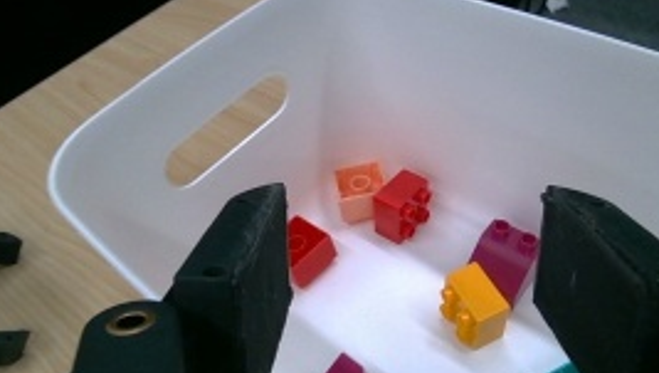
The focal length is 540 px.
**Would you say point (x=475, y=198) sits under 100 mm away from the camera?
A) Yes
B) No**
B

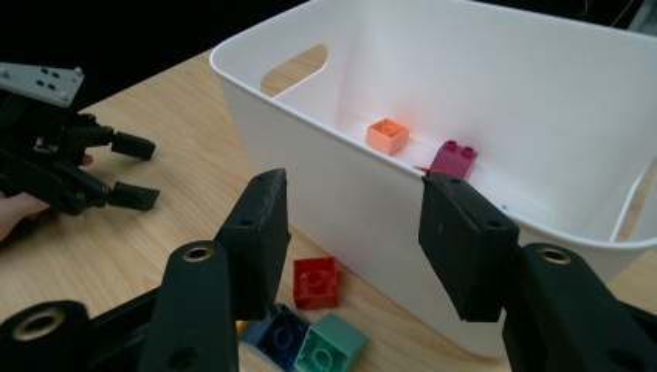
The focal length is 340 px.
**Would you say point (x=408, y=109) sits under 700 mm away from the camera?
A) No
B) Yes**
B

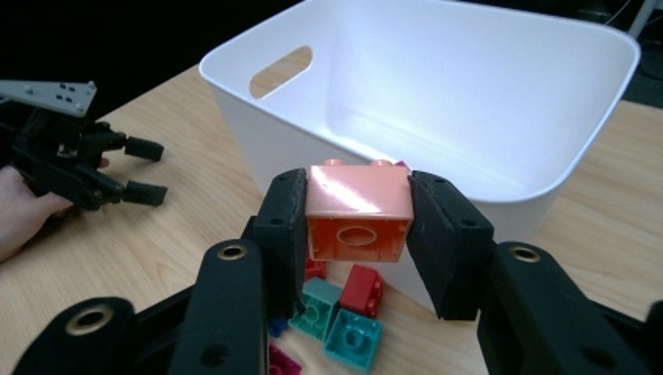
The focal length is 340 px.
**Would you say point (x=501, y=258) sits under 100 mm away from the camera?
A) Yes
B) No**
A

